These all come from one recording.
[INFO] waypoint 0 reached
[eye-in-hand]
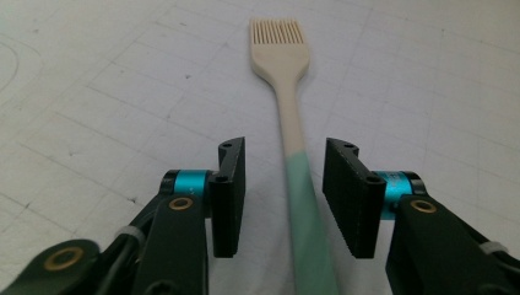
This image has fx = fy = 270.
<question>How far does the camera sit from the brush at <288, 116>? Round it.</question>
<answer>0.13 metres</answer>
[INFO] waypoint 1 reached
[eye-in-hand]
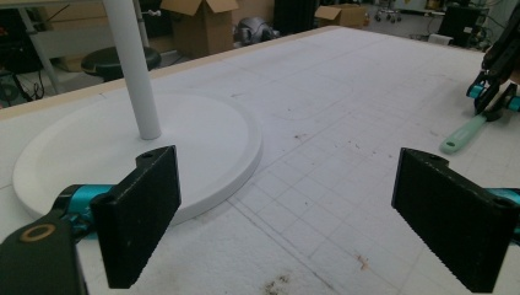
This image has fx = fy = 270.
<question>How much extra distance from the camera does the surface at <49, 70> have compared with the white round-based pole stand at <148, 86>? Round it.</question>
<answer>1.28 metres</answer>
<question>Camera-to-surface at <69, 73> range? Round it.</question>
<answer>2.01 metres</answer>
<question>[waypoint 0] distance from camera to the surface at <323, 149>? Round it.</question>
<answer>0.13 metres</answer>
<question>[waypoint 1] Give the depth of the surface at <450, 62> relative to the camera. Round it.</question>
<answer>0.47 metres</answer>
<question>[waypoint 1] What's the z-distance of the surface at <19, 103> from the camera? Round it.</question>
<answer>1.29 metres</answer>
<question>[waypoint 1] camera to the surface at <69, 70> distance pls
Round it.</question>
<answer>2.02 metres</answer>
